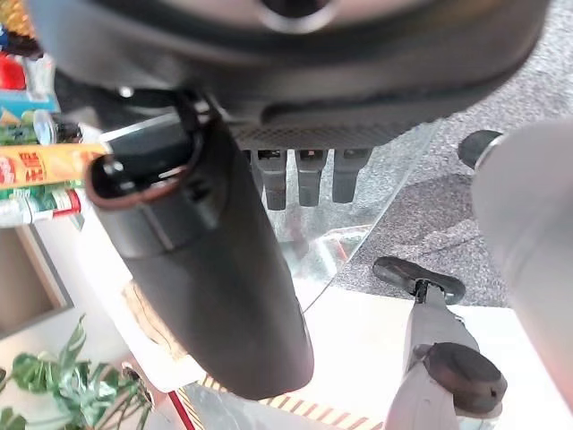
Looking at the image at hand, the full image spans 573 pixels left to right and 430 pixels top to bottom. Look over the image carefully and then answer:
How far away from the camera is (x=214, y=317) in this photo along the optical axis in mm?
67

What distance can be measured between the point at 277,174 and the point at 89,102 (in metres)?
0.10

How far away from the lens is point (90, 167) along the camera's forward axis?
2.21 inches

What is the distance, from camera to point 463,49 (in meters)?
0.04

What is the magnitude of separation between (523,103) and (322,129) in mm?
637

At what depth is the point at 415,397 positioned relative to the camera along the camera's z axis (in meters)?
0.30

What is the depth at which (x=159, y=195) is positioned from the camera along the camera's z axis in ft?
0.16

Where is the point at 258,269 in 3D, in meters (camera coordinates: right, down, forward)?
(-0.006, 0.012, 0.068)

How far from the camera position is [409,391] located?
1.014ft

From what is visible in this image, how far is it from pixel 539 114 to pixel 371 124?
2.100 feet

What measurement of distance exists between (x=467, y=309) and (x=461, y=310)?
13mm

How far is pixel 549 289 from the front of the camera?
14.6 centimetres

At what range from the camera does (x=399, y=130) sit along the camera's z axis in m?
0.07

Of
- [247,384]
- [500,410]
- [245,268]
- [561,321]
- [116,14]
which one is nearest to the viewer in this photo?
[116,14]

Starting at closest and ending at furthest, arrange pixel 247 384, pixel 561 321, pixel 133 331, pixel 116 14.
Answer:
pixel 116 14 → pixel 247 384 → pixel 561 321 → pixel 133 331

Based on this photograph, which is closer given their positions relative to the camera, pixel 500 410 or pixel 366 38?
pixel 366 38

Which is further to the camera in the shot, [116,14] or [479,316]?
[479,316]

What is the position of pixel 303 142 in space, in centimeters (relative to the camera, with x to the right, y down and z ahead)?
(0.6, -2.5, 8.5)

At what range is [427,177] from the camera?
0.61 metres

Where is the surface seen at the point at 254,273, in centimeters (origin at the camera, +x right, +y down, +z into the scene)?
(-0.7, 1.3, 6.7)

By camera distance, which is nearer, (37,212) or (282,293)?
(282,293)

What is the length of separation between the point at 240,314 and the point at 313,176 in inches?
4.20

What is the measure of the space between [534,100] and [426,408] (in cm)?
55.6
